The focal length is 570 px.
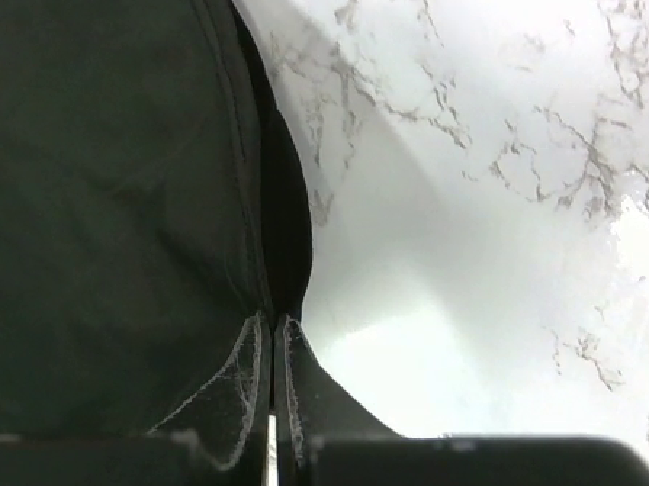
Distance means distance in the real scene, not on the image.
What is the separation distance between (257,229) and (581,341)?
118mm

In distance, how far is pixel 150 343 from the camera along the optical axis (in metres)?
0.256

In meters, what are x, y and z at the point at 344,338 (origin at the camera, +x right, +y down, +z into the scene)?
(0.007, 0.037, 0.218)

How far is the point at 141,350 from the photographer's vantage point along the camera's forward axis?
25.8cm

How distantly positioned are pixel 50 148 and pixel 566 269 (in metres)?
0.232

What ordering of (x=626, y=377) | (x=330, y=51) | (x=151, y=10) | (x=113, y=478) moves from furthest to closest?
1. (x=151, y=10)
2. (x=330, y=51)
3. (x=626, y=377)
4. (x=113, y=478)

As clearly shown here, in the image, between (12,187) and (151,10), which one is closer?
(151,10)

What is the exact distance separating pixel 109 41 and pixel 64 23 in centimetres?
2.8

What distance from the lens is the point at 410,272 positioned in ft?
0.677

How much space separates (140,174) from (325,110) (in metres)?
0.092

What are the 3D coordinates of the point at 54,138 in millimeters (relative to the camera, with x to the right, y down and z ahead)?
(-131, -51, 265)

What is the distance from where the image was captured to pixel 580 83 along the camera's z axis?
182mm

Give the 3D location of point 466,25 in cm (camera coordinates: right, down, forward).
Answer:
(4.7, -7.2, 19.2)

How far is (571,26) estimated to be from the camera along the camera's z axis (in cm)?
18.2

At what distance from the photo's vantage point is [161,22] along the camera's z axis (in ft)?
0.781

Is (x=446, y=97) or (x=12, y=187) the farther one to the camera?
(x=12, y=187)

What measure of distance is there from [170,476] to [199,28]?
228mm

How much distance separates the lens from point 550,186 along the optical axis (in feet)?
0.616

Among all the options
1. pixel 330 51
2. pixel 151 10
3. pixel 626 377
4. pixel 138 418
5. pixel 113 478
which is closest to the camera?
pixel 113 478

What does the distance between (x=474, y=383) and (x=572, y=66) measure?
0.109 meters

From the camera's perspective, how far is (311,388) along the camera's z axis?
3.78 inches

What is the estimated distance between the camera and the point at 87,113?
257 millimetres

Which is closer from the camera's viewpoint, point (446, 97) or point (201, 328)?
point (446, 97)
